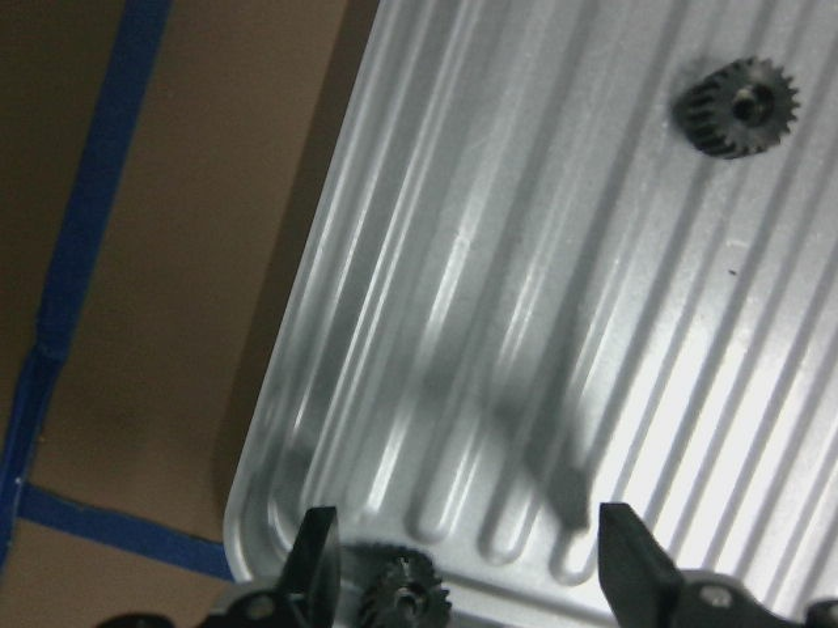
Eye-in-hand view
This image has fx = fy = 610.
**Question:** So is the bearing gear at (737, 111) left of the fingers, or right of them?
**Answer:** right

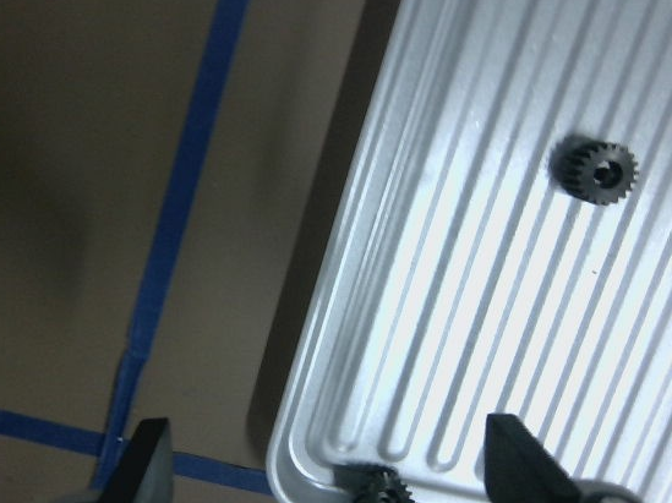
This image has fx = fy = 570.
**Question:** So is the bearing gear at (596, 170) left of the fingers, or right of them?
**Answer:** right

